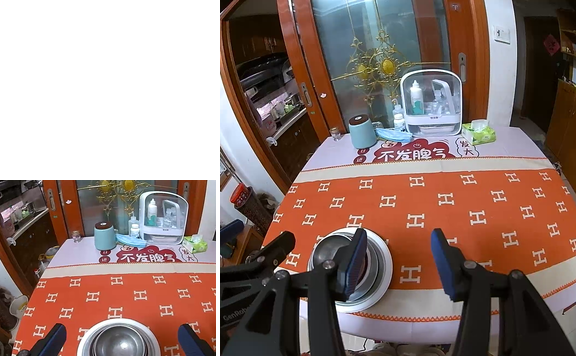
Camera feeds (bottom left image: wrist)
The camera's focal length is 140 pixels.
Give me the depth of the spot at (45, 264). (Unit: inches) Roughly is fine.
65 inches
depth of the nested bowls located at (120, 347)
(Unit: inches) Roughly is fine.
11 inches
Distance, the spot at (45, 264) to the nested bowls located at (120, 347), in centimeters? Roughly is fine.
165 centimeters
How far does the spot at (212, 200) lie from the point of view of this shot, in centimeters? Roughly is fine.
62 centimeters
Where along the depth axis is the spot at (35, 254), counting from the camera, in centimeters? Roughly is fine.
161 centimeters
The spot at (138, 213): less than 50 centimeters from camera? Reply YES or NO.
NO
